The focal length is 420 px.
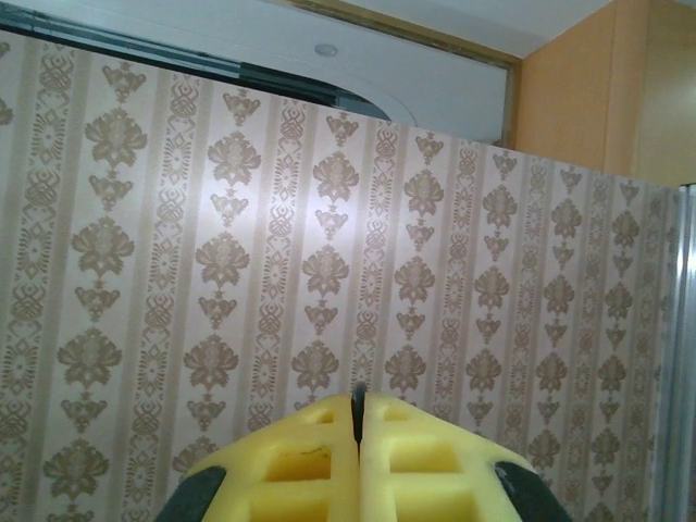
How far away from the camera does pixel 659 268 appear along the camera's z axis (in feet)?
2.66

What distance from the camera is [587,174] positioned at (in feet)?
2.47

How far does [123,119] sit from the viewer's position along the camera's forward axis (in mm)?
516

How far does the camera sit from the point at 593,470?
30.06 inches

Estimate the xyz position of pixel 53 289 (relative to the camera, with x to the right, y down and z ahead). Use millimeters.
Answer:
(-351, 33, 494)

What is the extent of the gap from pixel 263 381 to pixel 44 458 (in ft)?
0.87

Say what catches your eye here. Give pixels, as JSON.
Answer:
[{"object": "thin black cable", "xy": [356, 402]}]

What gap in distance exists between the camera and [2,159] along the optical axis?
1.562ft

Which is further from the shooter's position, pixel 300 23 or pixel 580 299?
pixel 300 23

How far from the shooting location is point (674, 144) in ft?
5.83

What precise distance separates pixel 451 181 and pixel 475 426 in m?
0.40

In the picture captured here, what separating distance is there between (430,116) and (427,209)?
1.88 m

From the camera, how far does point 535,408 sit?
28.39 inches

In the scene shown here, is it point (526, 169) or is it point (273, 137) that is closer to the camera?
point (273, 137)

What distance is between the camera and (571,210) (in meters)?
0.74

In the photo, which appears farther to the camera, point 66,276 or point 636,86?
point 636,86

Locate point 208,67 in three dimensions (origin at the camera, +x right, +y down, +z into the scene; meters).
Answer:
(-0.699, -0.943, 2.048)

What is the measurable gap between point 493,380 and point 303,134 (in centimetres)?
48.8
